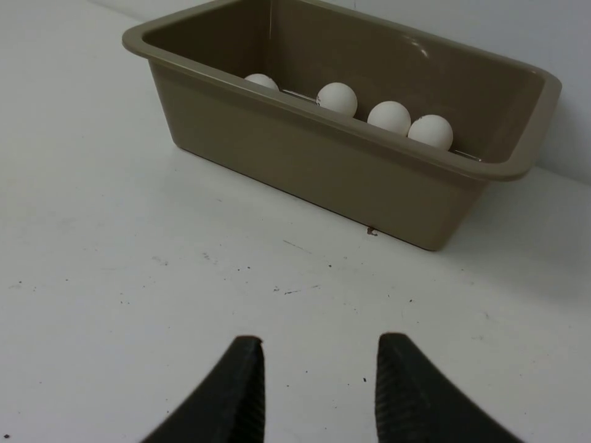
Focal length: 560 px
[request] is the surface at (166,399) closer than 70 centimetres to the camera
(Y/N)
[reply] Y
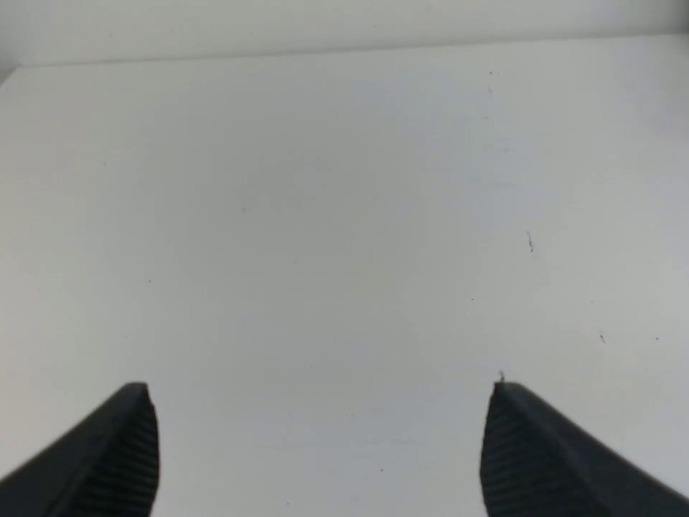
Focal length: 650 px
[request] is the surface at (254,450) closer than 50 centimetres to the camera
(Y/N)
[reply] Y
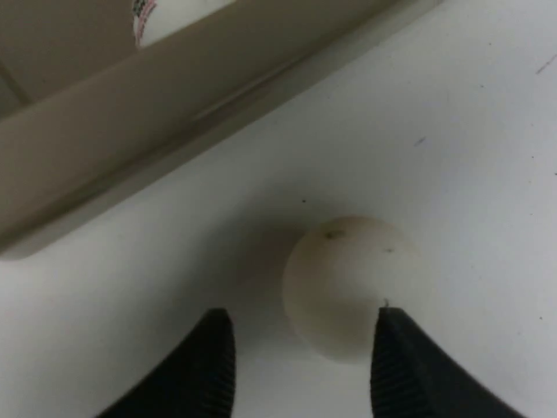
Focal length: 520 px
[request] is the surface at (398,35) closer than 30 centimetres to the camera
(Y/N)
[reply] Y
